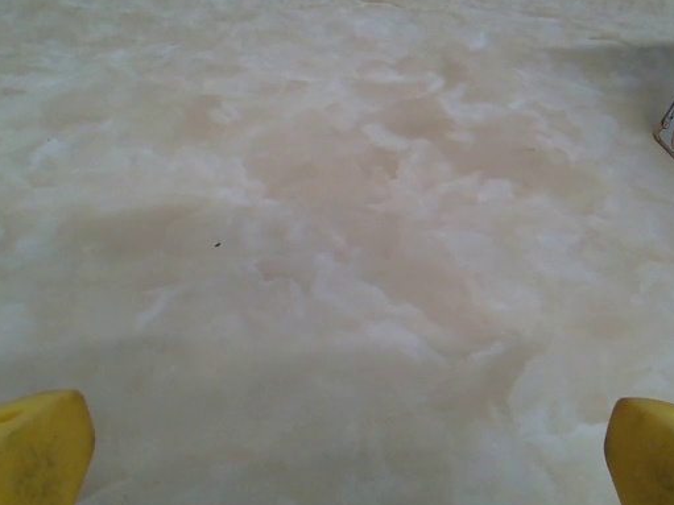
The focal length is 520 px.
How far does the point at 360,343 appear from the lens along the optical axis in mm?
180

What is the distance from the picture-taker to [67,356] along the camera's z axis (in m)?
0.17

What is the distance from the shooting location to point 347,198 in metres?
0.23

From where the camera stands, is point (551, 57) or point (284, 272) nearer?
point (284, 272)

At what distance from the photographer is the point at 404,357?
0.18m

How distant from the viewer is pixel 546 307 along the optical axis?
0.640ft

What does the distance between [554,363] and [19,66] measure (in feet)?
0.98

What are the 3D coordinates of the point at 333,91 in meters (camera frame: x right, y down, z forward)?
(-0.002, -0.087, 0.278)

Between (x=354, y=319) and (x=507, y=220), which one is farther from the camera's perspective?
(x=507, y=220)

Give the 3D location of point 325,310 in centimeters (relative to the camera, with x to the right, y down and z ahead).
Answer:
(-0.4, 2.1, 18.8)

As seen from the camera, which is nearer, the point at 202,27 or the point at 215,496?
the point at 215,496

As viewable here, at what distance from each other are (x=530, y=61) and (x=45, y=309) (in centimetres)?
29.3

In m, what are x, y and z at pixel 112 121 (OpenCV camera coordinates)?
(-0.109, -0.063, 0.250)

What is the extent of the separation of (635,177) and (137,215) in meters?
0.23

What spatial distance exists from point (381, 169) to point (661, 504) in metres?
0.18

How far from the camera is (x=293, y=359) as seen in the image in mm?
175

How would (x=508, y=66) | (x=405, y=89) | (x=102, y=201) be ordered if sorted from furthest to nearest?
(x=508, y=66) → (x=405, y=89) → (x=102, y=201)

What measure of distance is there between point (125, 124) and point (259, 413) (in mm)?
161

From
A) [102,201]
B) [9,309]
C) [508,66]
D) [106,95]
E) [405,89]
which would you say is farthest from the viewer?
[508,66]

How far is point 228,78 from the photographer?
280mm

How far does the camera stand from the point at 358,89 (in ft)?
0.92

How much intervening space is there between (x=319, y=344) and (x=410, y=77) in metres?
0.18

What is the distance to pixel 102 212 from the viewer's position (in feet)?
0.69
